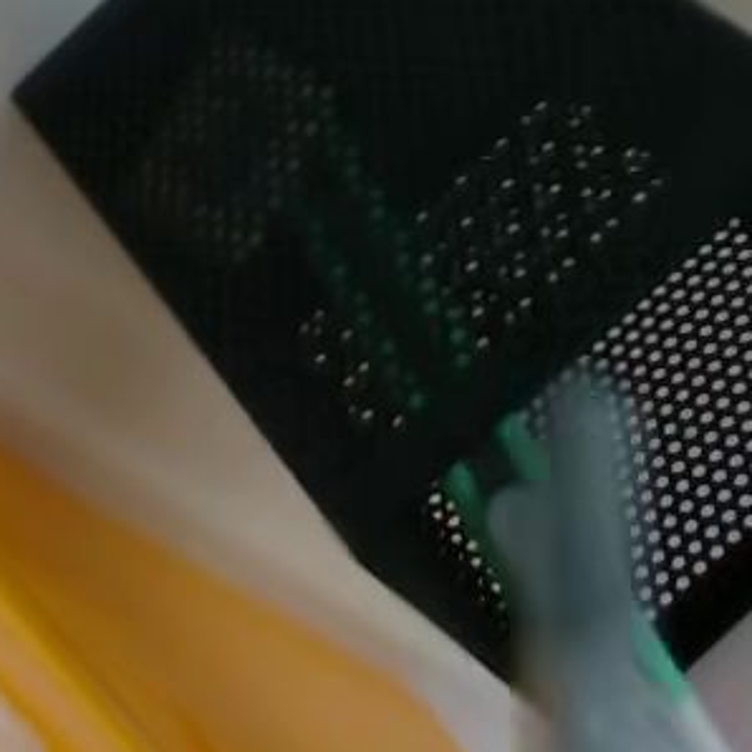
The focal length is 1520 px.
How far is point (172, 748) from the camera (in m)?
0.196
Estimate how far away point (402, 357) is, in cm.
16.9
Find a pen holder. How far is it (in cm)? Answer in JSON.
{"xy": [475, 243], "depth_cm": 17.2}
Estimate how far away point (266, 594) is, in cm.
33.3
